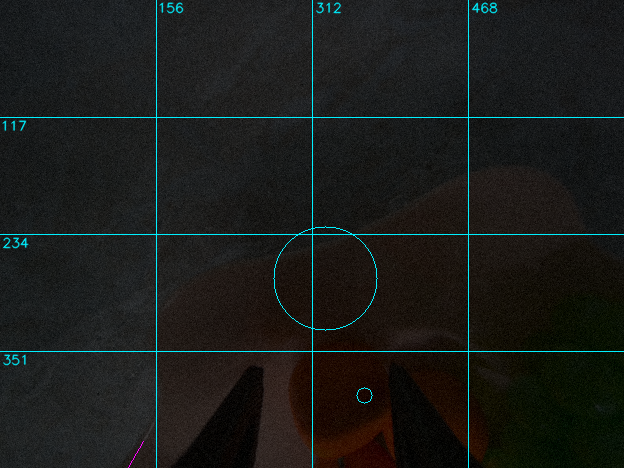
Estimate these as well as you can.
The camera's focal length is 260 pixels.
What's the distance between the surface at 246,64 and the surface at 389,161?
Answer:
93 mm.
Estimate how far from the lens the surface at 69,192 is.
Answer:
157 mm.
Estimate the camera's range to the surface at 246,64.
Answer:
145 mm.
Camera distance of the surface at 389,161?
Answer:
137 mm.
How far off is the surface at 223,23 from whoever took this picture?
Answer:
146 mm.
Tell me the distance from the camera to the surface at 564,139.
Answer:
127 mm.
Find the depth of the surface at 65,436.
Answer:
159 mm.
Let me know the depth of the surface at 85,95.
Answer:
155 mm.
